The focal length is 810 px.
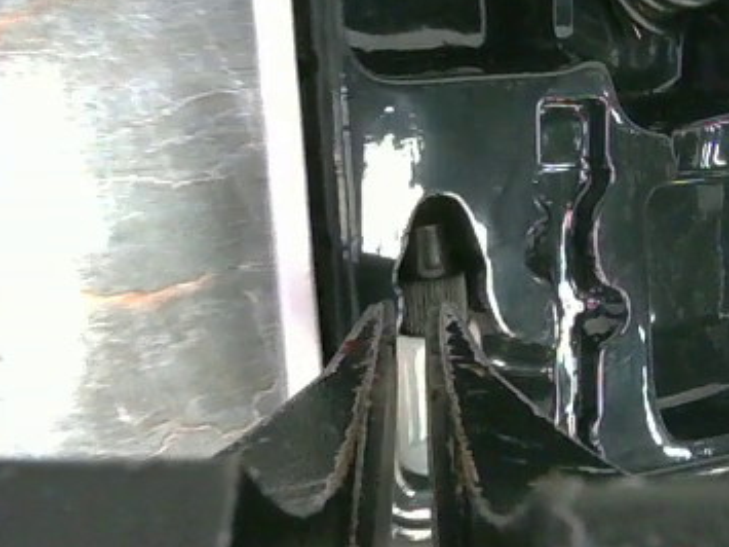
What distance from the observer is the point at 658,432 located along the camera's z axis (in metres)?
0.182

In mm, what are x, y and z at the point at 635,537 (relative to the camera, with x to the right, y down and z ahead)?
(13, 12, 37)

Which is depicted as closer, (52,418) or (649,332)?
(649,332)

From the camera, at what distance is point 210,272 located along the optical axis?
207 millimetres

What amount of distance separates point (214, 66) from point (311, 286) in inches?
2.96

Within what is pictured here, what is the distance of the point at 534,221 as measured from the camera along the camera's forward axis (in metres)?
0.165

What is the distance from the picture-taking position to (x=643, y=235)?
6.79 inches

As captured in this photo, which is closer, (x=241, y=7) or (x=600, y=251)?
(x=600, y=251)

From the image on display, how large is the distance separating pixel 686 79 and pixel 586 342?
71 millimetres

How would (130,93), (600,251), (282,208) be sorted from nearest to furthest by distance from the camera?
(282,208) → (600,251) → (130,93)

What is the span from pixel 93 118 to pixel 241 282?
5.4cm

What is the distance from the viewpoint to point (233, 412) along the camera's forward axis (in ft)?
0.713

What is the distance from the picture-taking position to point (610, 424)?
0.179 metres

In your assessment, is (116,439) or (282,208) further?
(116,439)

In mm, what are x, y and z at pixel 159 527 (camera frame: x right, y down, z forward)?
(-10, 12, 40)

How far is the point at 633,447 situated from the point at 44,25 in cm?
16.6

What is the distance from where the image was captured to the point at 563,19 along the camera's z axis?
0.567 ft

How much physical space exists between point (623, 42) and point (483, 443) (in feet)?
0.436

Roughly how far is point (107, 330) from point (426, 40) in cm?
10.6

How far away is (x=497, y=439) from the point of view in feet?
0.282

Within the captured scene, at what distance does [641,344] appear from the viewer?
0.581 feet

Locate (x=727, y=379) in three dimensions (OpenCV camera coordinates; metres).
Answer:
(0.093, 0.027, 0.200)

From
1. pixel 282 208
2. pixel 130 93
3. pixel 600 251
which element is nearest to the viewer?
pixel 282 208
